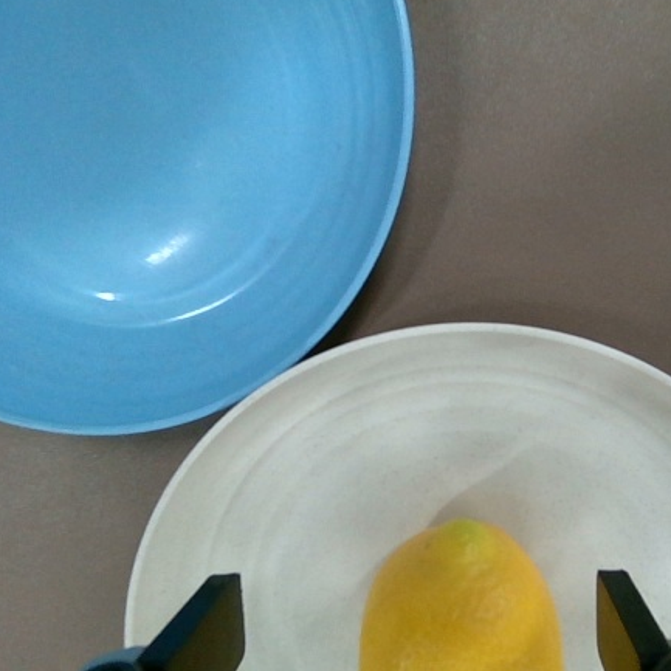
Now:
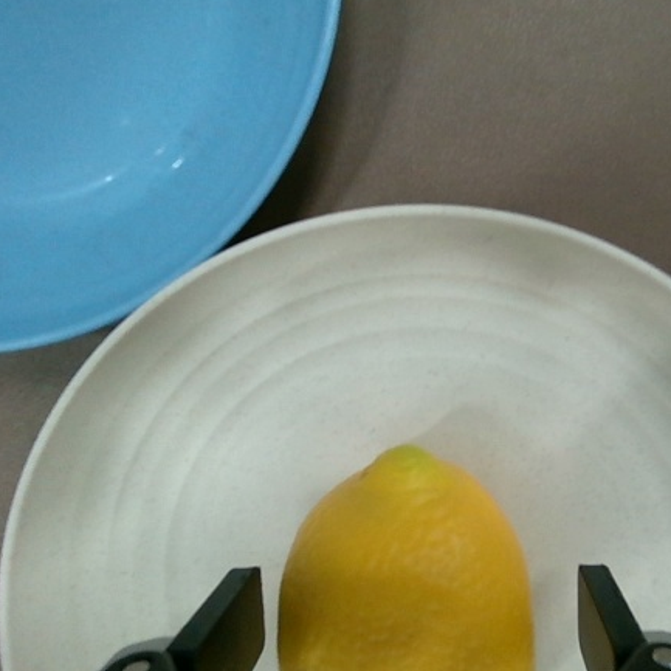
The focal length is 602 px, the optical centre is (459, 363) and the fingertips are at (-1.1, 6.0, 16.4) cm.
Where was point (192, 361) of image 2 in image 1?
[276, 434]
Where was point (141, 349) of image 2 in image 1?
[238, 430]
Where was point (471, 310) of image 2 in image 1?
[512, 393]
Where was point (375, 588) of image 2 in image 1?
[441, 641]
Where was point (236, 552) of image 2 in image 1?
[309, 588]
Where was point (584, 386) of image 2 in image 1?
[607, 455]
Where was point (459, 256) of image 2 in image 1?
[503, 353]
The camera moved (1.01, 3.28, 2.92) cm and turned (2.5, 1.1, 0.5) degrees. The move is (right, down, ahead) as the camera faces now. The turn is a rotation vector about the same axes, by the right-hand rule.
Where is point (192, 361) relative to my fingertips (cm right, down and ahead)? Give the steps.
In image 1: (276, 434)
Lens distortion: small
With the camera's turn undone = (276, 434) rotated by (-2.5, -1.1, -0.5) degrees = (263, 463)
Parallax in y = 463 − 361 = 102 px
Pixels from centre = 463 − 363 = 100 px
Depth = (focal length × move down − pixels from centre × move ahead) / parallax = (602 × 3.28 − 100 × 2.92) / 102 = (1974.56 − 292) / 102 = 1682.56 / 102 = 16.5 cm
Right of the camera = (x − centre x) × depth / focal length = (192 − 459) × 16.5 / 602 = -7.3 cm
Down from the camera = (y − centre y) × depth / focal length = (361 − 363) × 16.5 / 602 = -0.1 cm
Offset = (right, down, depth) − fingertips = (-7.3, -0.1, 16.5) − (-1.1, 6.0, 16.4) = (-6.2, -6.1, 0.1) cm
Would the fingertips close on that exact spot? no
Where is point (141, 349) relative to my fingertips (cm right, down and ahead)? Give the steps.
In image 1: (238, 430)
Lens distortion: small
With the camera's turn undone = (238, 430) rotated by (-2.5, -1.1, -0.5) degrees = (224, 459)
Parallax in y = 459 − 349 = 110 px
Pixels from centre = 459 − 363 = 96 px
Depth = (focal length × move down − pixels from centre × move ahead) / parallax = (602 × 3.28 − 96 × 2.92) / 110 = (1974.56 − 280.32) / 110 = 1694.24 / 110 = 15.4 cm
Right of the camera = (x − centre x) × depth / focal length = (141 − 459) × 15.4 / 602 = -8.1 cm
Down from the camera = (y − centre y) × depth / focal length = (349 − 363) × 15.4 / 602 = -0.4 cm
Offset = (right, down, depth) − fingertips = (-8.1, -0.4, 15.4) − (-1.1, 6.0, 16.4) = (-7.0, -6.4, -1.0) cm
Would the fingertips close on that exact spot? no
